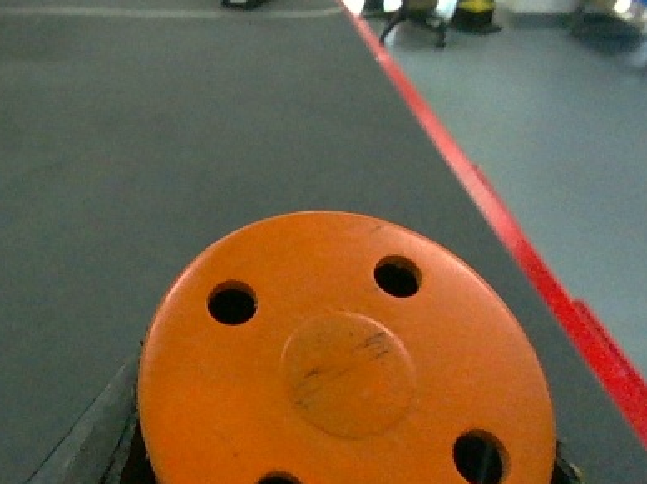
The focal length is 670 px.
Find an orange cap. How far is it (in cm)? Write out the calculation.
Pixel: (346, 401)
Edges: (140, 404), (551, 404)
Apparent size = 551 − 140 = 411 px
True size ≈ 4.4 cm
Distance = focal length × true size ÷ apparent size = 670 × 4.4 ÷ 411 = 7.2 cm
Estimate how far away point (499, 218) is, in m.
0.713
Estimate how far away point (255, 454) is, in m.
0.067
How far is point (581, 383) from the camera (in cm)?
50.5
